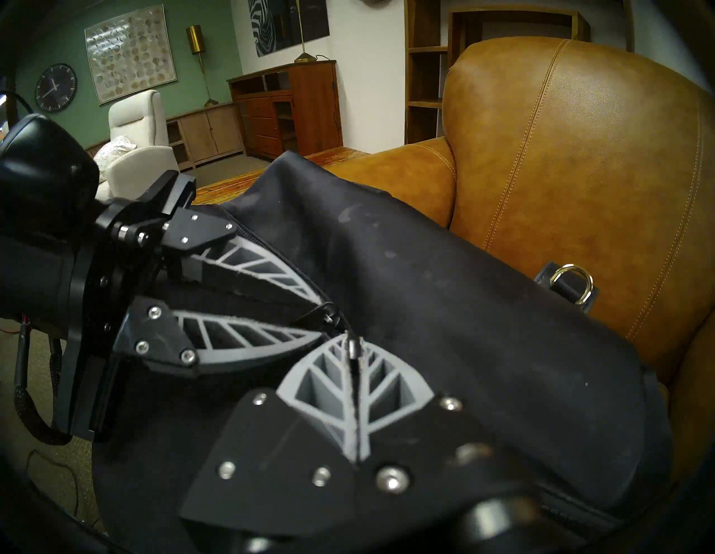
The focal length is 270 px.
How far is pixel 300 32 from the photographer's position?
7.368 feet

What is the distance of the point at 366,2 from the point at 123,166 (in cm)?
211.0

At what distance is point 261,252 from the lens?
0.154 metres

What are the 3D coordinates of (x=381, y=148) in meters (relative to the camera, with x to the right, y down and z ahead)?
(0.226, -1.004, 2.162)

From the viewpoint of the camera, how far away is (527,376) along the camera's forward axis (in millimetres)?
95

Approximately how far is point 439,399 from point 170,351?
0.103 meters

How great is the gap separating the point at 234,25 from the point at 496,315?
473.3 cm

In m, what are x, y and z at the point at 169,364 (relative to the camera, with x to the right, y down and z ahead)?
(-0.073, 0.037, 0.099)

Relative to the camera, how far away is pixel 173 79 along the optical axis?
2.909 metres

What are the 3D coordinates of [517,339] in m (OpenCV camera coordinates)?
(0.066, 0.027, 0.104)

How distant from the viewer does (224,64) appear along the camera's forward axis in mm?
3202

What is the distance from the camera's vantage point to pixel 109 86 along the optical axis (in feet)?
8.083

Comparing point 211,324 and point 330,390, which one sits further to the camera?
point 211,324

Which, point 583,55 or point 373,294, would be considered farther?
point 583,55

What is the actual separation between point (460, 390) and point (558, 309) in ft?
0.212

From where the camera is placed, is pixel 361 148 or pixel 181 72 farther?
pixel 181 72

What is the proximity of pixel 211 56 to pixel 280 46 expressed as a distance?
1276 mm

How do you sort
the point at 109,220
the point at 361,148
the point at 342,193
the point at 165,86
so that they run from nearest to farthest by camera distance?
the point at 109,220 < the point at 342,193 < the point at 361,148 < the point at 165,86

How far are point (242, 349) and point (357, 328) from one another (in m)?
0.055

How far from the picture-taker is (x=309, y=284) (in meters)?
0.162

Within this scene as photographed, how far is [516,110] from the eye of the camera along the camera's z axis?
0.438 m

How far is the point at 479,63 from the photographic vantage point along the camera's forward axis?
50.4 centimetres

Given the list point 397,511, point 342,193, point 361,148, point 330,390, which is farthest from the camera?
point 361,148
